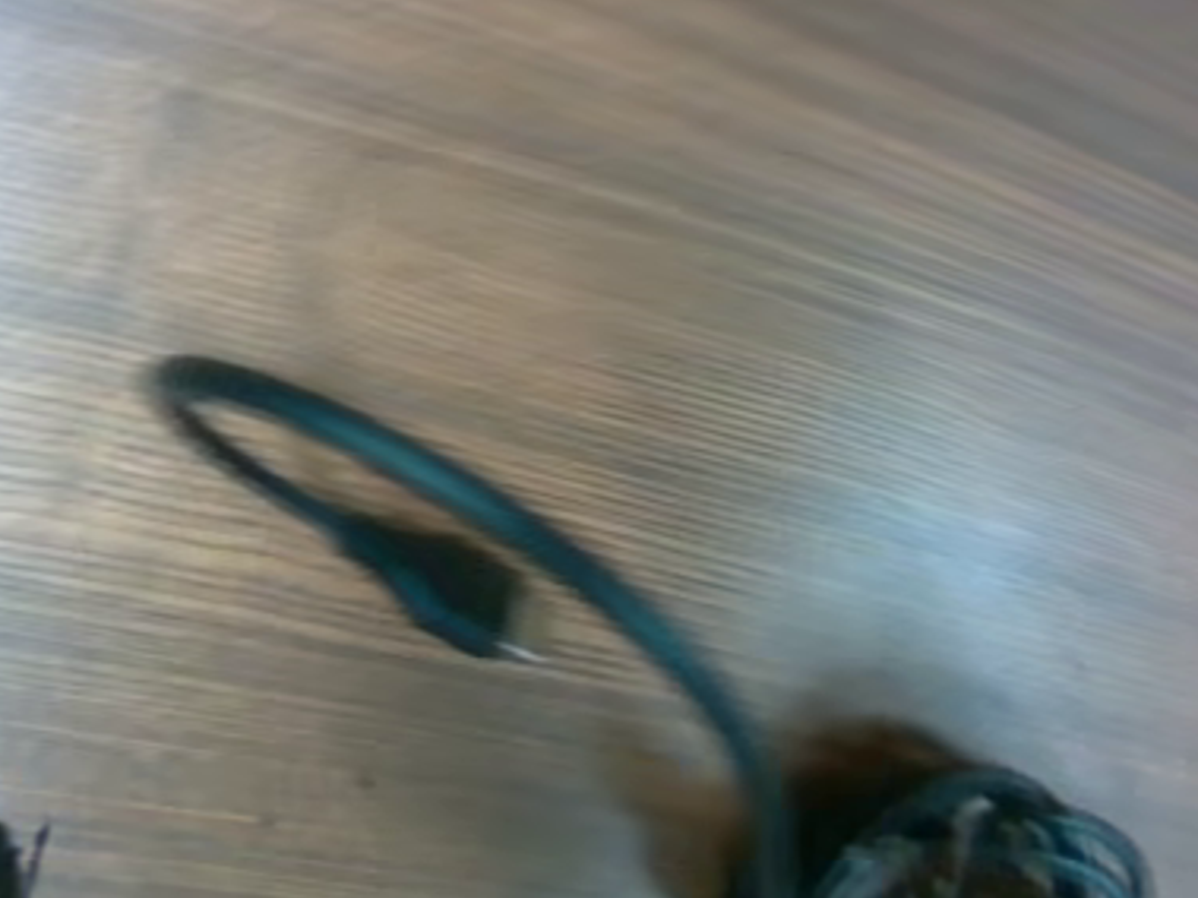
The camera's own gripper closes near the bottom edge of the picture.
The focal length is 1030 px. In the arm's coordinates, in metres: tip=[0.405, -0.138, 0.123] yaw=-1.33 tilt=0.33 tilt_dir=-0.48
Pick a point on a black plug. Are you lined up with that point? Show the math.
Black plug: pixel (459, 586)
Going straight down, the gripper lands at: (338, 553)
Error right in the picture ≈ 0.026 m
Error up in the picture ≈ -0.010 m
Picture right, in the arm's axes = (cos(yaw), sin(yaw)) = (cos(-1.33), sin(-1.33)) = (0.238, -0.971)
Picture up, in the arm's axes = (-sin(yaw), cos(yaw)) = (0.971, 0.238)
Move = error right × picture right + error up × picture up = 0.026 × (0.238, -0.971) + (-0.010) × (0.971, 0.238) = (-0.004, -0.028) m
New position = tip + move = (0.405, -0.138) + (-0.004, -0.028) = (0.401, -0.166) m
Length of the move = √((-0.004)² + (-0.028)²) = 0.028 m
Lined up (within 0.02 m)? 0.028 ≥ 0.02, so no
